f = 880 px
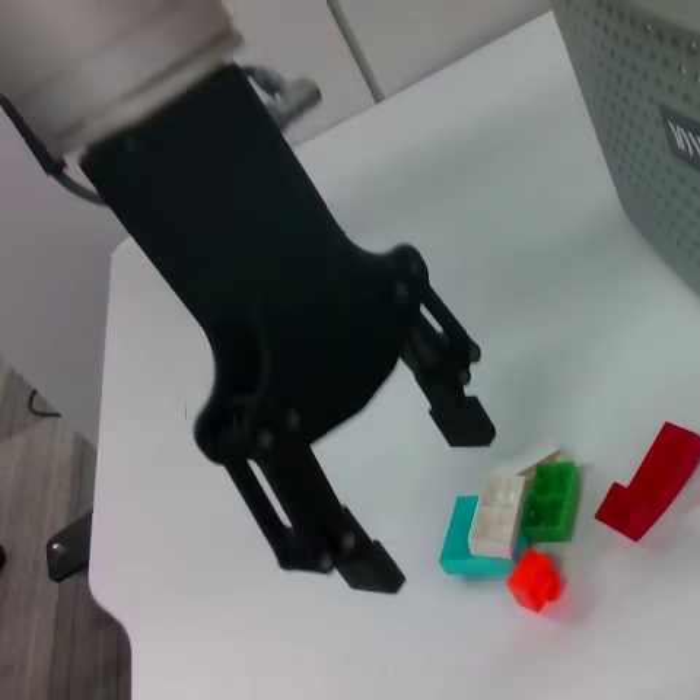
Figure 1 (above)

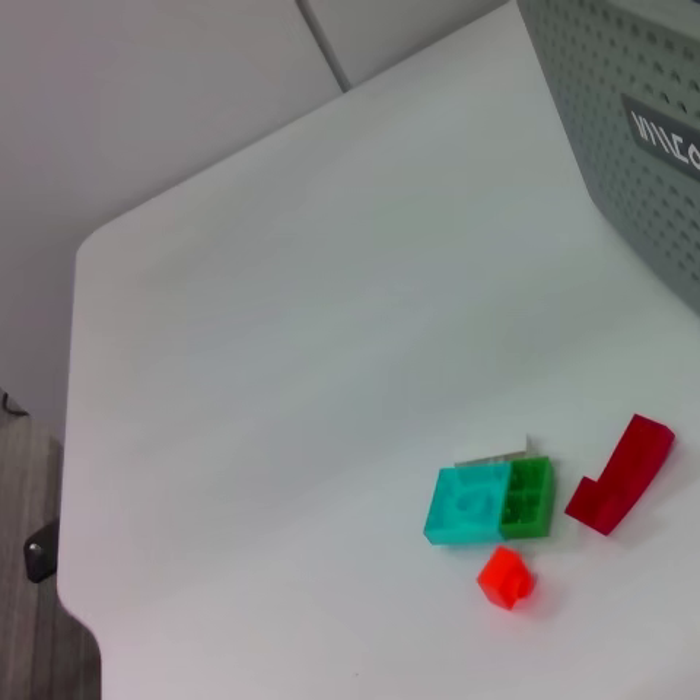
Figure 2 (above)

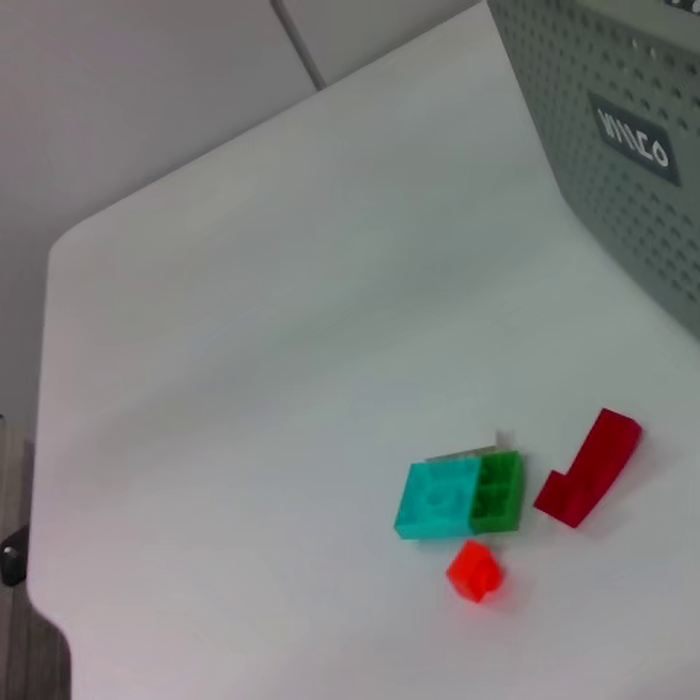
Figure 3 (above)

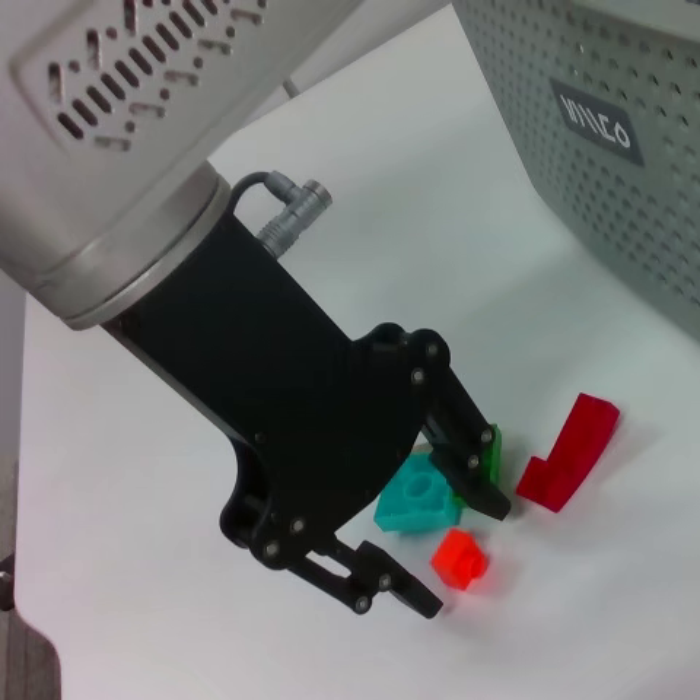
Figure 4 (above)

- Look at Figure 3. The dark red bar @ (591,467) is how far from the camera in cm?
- 33 centimeters or so.
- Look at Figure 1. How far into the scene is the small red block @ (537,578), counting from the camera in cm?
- 31 centimeters, roughly.
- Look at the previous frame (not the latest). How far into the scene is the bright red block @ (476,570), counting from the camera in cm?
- 31 centimeters or so.
